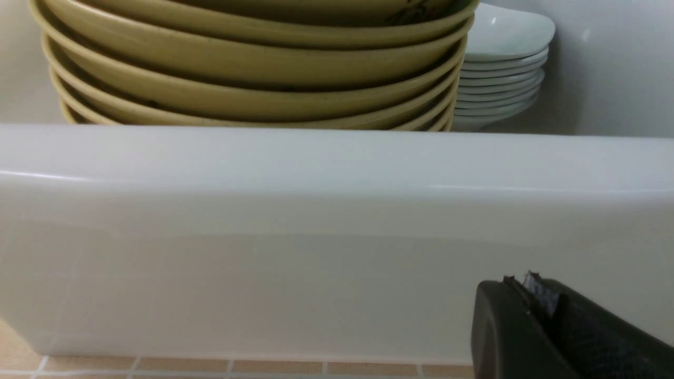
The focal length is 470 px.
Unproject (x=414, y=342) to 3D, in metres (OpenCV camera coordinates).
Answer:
(0.032, 0.062, 0.200)

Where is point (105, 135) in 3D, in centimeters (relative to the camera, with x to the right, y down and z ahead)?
(-6.8, -1.7, 13.9)

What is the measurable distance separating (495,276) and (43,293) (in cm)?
16.2

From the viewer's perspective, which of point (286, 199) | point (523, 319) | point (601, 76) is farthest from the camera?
point (601, 76)

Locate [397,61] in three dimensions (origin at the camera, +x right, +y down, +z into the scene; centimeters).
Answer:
(2.3, -5.2, 18.5)

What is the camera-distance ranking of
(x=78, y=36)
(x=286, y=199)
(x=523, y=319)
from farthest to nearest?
(x=78, y=36) > (x=286, y=199) > (x=523, y=319)

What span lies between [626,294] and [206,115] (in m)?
0.163

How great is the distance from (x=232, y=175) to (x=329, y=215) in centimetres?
2.9

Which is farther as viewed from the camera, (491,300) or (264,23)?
(264,23)

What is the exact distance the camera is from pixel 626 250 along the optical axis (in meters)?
0.143

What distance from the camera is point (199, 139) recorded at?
139 millimetres

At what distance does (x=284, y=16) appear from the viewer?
0.161 metres

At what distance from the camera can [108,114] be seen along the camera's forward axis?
0.194 m

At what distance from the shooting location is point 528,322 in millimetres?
94

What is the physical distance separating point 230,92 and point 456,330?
12.7 centimetres

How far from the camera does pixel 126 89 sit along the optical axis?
18.3 centimetres

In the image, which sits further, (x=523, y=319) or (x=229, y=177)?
(x=229, y=177)

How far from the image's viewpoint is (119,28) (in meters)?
0.164

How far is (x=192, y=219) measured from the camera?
0.453 ft

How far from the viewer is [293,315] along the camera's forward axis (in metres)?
0.185

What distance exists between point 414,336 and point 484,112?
9.06 inches

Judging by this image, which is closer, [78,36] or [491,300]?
[491,300]

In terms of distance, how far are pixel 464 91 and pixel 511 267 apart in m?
0.235
